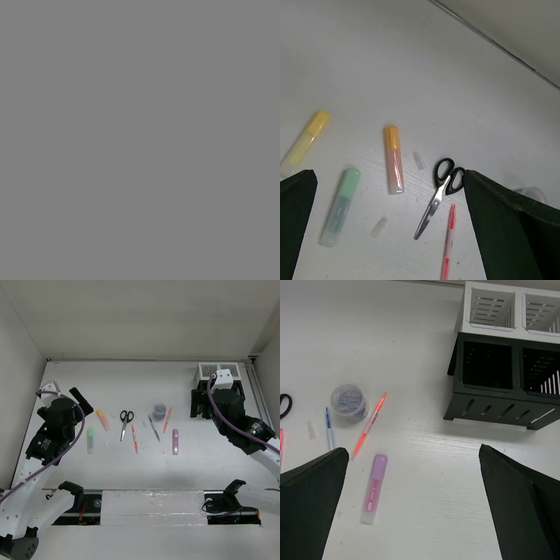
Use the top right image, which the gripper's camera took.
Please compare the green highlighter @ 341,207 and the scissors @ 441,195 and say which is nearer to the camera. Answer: green highlighter
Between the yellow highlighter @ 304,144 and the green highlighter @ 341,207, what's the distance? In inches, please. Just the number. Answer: 4.4
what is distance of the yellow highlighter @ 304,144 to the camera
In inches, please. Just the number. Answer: 14.3
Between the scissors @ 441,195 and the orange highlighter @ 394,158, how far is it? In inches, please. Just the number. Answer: 4.3
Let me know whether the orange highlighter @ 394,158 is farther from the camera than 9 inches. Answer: yes
